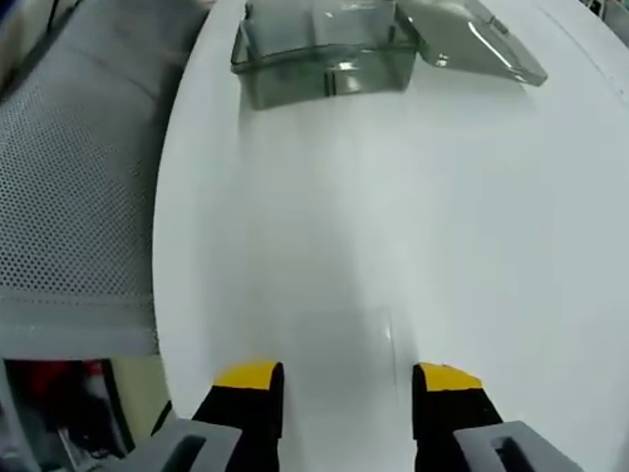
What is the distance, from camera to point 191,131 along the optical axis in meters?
0.180

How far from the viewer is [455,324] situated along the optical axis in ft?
0.390

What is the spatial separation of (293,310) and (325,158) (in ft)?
0.293

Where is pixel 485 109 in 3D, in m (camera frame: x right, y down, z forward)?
(0.123, -0.097, 0.152)

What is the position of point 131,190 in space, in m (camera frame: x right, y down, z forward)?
(-0.140, -0.035, 0.165)

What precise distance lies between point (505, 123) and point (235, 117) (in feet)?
0.656

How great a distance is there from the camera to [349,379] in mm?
120

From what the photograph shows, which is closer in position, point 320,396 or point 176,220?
point 320,396

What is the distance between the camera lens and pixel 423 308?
124 millimetres

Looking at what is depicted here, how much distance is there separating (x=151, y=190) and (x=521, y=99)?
0.312 meters

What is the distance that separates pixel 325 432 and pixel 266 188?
0.142 metres

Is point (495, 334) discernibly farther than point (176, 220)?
No

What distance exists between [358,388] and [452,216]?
0.351 feet

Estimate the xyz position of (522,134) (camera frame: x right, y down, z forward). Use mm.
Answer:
(152, -79, 142)

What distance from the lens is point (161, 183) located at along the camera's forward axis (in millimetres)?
171

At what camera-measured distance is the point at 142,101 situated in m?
0.199

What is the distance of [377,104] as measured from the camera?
0.533 ft

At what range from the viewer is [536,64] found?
0.414ft

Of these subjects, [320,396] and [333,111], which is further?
[333,111]

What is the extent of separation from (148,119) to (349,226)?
8.70 inches

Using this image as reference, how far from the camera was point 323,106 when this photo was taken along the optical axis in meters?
0.167
